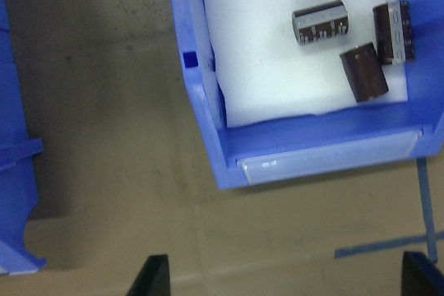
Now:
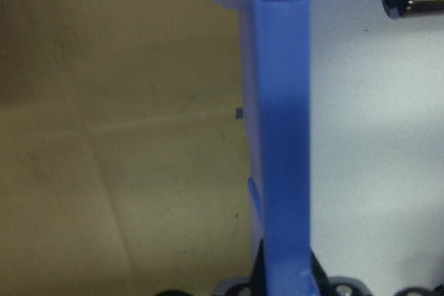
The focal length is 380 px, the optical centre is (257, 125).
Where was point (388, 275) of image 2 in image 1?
out of view
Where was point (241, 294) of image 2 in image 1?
on the gripper
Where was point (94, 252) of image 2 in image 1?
out of view
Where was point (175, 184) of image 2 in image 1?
out of view
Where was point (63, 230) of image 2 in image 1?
out of view
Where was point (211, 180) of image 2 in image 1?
out of view
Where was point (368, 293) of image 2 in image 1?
on the gripper
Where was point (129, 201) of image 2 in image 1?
out of view
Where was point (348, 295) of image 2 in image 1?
on the gripper
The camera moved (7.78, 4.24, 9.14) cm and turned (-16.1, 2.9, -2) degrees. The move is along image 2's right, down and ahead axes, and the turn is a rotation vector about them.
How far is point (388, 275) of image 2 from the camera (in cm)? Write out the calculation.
Match in image 1: out of view, so can't triangulate
Depth by eye ≈ 41.1 cm
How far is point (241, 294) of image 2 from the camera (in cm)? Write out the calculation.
Match in image 1: it moves with the camera, so can't triangulate
Depth by eye ≈ 11.2 cm
